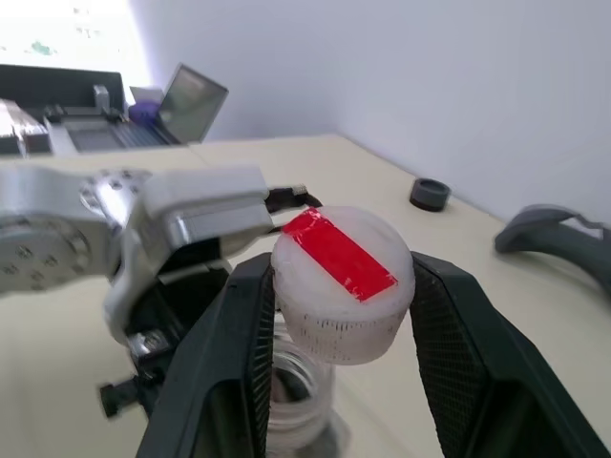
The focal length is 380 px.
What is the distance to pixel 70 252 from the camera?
0.589ft

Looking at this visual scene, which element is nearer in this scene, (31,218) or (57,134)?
(31,218)

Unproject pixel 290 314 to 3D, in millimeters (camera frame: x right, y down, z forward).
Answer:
(-2, 20, 89)

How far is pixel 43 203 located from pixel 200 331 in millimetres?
141

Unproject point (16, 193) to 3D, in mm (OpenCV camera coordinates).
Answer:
(-125, -16, 164)

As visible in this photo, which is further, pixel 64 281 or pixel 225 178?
pixel 64 281

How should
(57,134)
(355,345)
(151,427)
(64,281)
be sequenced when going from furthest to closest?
(57,134) → (64,281) → (355,345) → (151,427)

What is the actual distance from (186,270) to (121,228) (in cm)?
4.7

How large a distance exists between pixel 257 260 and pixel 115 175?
0.140 meters

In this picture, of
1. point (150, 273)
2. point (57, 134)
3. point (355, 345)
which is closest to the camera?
point (355, 345)

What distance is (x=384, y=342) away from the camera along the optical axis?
0.295ft

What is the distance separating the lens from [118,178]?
19.5cm

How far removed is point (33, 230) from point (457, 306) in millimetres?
174

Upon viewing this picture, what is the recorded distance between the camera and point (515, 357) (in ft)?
0.198

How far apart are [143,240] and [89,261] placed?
86mm

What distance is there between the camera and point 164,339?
0.493 feet

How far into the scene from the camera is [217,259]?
0.148 metres

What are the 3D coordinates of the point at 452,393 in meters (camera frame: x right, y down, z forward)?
(0.028, 0.030, 0.068)

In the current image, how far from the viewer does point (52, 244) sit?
17.2 cm

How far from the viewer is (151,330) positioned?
0.506ft

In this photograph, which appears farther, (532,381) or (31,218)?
(31,218)

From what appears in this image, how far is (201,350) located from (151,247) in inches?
2.80

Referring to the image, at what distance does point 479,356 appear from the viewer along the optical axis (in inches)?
2.38
